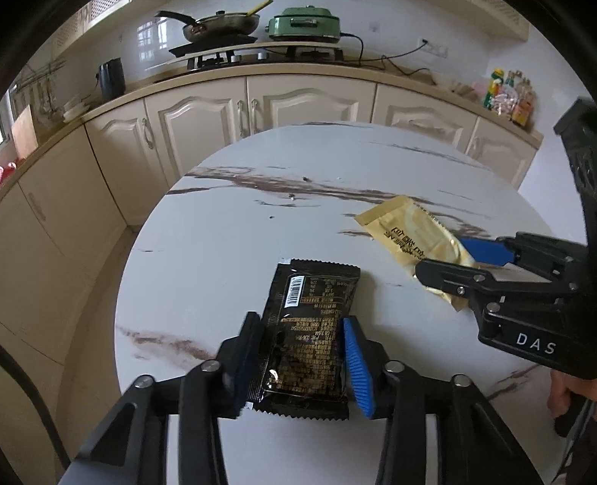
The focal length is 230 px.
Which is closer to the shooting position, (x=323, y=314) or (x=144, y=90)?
(x=323, y=314)

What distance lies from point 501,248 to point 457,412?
14.5cm

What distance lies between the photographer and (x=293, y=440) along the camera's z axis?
88mm

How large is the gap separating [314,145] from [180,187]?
0.590ft

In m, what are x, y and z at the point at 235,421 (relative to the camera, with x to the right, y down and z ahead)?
(-0.033, 0.090, 0.093)

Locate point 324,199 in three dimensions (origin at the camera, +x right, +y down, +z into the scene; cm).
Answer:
(2.4, -3.9, 21.7)

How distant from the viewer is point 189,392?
5.9 cm

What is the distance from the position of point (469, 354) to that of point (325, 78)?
0.760 m

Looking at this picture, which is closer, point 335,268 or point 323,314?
point 323,314

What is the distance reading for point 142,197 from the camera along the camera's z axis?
96.8cm

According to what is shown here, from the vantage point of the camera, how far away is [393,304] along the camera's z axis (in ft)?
0.469

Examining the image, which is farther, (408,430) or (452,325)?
(452,325)

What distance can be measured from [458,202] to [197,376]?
0.294 m

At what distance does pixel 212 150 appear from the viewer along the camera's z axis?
0.812m

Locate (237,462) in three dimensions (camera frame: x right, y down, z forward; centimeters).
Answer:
(-3.1, 10.7, 7.7)

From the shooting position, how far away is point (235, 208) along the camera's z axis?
206 millimetres

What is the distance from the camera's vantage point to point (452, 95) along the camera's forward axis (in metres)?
0.569

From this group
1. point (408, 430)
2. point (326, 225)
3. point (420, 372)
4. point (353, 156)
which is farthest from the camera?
point (353, 156)

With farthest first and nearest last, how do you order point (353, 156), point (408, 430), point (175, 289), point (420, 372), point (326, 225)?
point (353, 156)
point (326, 225)
point (175, 289)
point (420, 372)
point (408, 430)

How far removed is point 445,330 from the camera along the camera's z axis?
0.420 ft

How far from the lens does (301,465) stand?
0.078 metres

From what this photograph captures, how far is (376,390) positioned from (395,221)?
14.6cm

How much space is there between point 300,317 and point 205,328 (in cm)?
5.8
